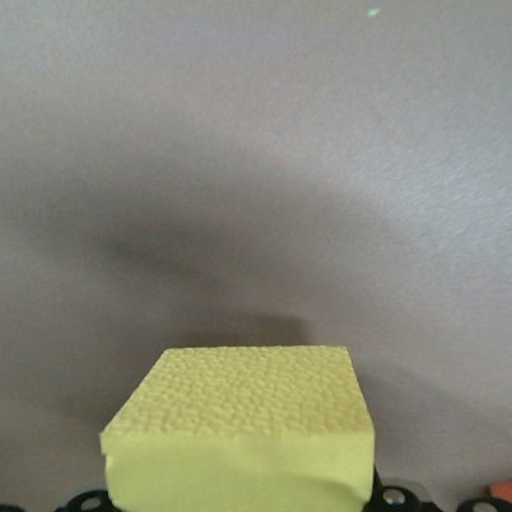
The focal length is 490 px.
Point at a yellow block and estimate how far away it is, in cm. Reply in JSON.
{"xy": [238, 448], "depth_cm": 10.7}
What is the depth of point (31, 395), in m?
0.205
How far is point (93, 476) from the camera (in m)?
0.207
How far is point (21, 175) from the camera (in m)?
0.193
